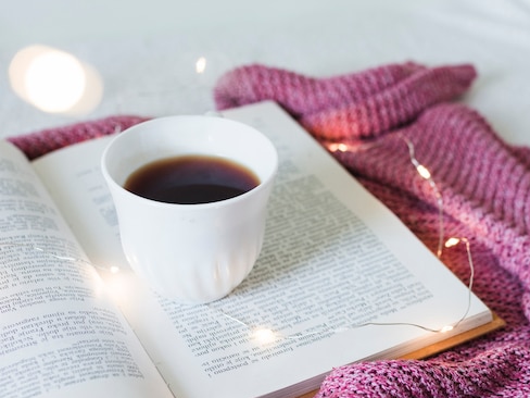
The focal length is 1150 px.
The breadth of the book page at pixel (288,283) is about 0.130 m.
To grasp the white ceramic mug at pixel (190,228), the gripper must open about 0.085 m.
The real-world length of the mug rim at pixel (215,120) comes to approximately 0.079 m.
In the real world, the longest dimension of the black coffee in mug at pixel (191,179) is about 0.062 m.
